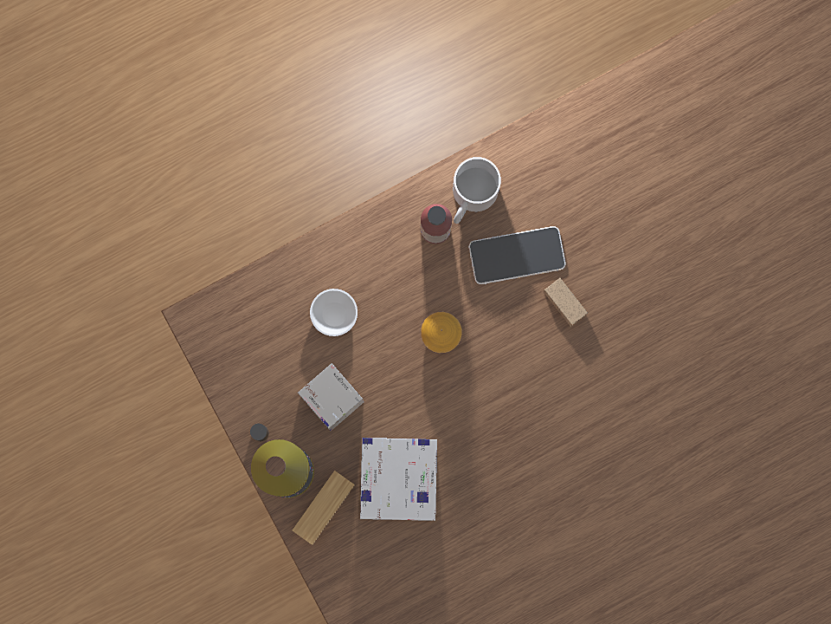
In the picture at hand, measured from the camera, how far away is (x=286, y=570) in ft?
12.474

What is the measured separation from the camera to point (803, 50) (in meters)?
3.307

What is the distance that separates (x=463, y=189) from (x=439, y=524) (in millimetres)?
574

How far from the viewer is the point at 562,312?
3.227 metres

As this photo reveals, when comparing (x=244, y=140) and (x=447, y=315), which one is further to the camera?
(x=244, y=140)

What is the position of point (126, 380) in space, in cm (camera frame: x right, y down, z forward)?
(-58.3, 13.7, 384.4)

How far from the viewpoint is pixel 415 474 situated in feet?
10.316

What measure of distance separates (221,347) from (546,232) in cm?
59.0

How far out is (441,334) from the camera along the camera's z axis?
3186 millimetres

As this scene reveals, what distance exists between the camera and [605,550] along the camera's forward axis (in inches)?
126.40

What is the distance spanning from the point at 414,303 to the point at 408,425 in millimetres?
207

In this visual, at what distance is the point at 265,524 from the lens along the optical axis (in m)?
3.812

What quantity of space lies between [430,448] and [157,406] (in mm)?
879

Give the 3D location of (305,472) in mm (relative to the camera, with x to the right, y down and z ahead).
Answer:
(-172, 252, 2991)

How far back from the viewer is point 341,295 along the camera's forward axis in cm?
323.8

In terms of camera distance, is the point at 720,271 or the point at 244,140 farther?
the point at 244,140
